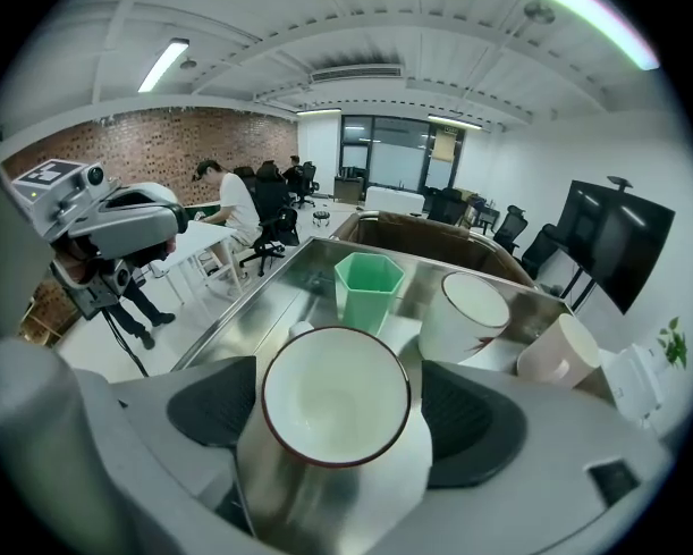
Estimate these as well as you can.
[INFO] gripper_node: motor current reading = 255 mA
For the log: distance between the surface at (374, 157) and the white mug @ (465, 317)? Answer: 5.46 m.
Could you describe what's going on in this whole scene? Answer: A gripper is positioned around a white vessel with a dark rim, above a shiny metal surface holding several other cups. Behind it is a bright office with desks, black chairs, a large dark screen and a few people. The view is rounded and distorted, as if through a fisheye lens.
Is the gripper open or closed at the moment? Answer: Partly open, around a white vessel
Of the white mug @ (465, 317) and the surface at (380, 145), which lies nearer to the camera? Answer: The white mug @ (465, 317).
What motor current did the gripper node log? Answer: The gripper node logged a motor current of 255 mA.
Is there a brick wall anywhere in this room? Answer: Yes, there is a brick wall on the left side of the room.
